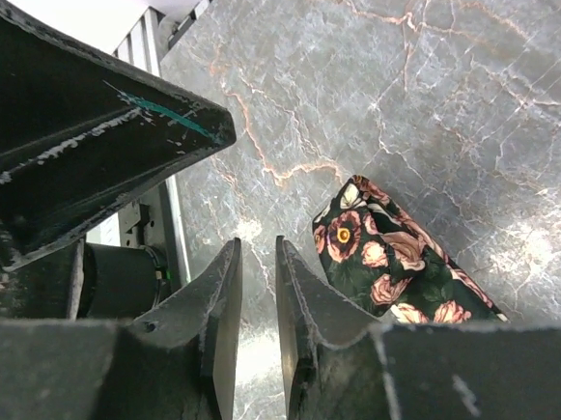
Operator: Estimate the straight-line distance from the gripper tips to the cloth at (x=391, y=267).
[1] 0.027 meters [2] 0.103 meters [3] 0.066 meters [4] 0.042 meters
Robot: [3] 0.066 meters
